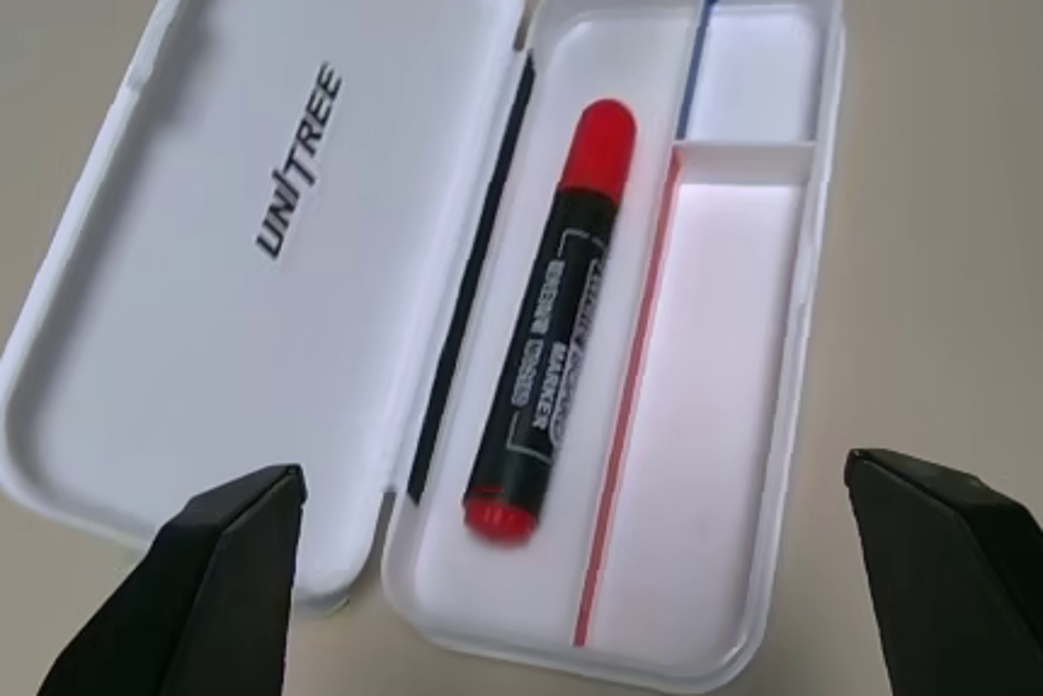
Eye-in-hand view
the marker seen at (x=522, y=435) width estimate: 17 millimeters
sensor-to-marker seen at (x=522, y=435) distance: 224 millimeters
